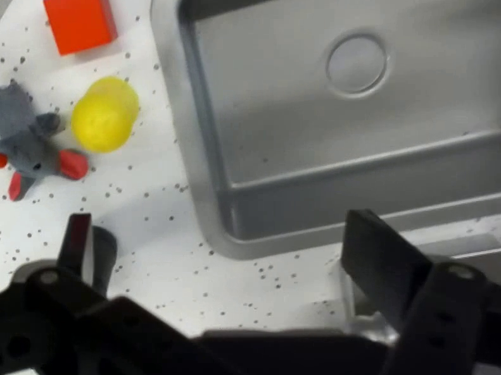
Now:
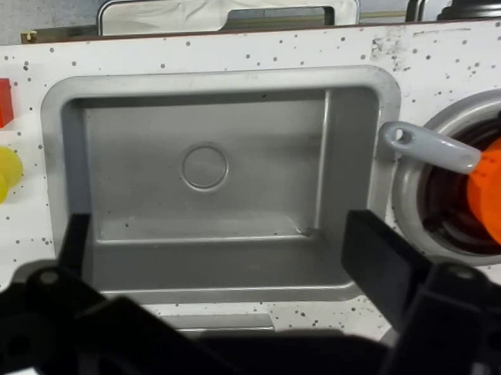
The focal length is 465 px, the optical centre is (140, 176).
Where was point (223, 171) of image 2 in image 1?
[383, 63]
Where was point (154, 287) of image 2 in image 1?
[326, 223]
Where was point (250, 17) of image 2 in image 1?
out of view
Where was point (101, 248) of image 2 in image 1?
[236, 194]
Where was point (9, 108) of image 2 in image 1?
[112, 23]
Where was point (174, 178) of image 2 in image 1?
[318, 87]
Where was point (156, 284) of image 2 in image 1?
[326, 220]
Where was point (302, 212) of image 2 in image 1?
out of view
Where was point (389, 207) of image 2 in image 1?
out of view
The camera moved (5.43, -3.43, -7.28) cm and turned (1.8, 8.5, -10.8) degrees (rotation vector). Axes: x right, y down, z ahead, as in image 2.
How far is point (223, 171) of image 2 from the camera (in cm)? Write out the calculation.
Match in image 1: (383, 63)
Lens distortion: small
Corrected for the turn = (383, 63) rotated by (-1.8, -8.5, 10.8) degrees = (314, 123)
Shift in x = 314 - 223 = 91 px
Pixels from centre = 314 - 140 = 174 px
Depth = (focal length * move right - pixels from centre * move ahead) / shift = (465 * 5.43 - 174 * (-7.28)) / 91 = (2524.95 - (-1266.72)) / 91 = 3791.67 / 91 = 41.7 cm
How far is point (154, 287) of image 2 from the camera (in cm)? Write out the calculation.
Match in image 1: (326, 223)
Lens distortion: small
Corrected for the turn = (326, 223) rotated by (-1.8, -8.5, 10.8) degrees = (238, 262)
Shift in x = 238 - 154 = 84 px
Pixels from centre = 238 - 140 = 98 px
Depth = (focal length * move right - pixels from centre * move ahead) / shift = (465 * 5.43 - 98 * (-7.28)) / 84 = (2524.95 - (-713.44)) / 84 = 3238.39 / 84 = 38.6 cm
